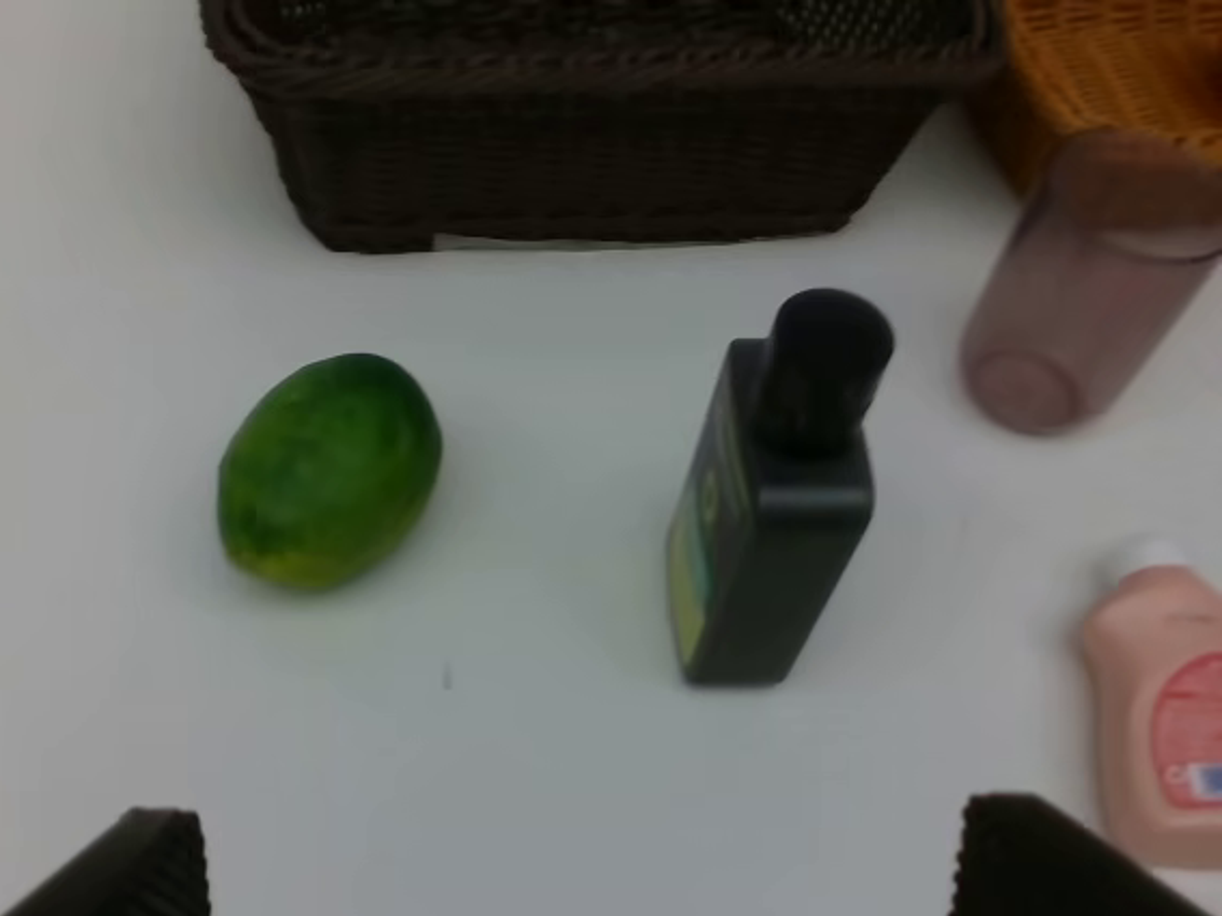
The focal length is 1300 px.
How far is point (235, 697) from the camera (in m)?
0.414
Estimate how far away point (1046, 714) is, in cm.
44.7
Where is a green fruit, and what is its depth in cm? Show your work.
Position in the image: (328, 468)
Endpoints: (238, 564), (417, 384)
Span in the image = √((417 - 238)² + (564 - 384)²) = 254 px
Actual span ≈ 8.1 cm
Depth = focal length · actual span / span in the image = 1300 · 8.1 / 254 = 41.5 cm
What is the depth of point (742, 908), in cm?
39.5
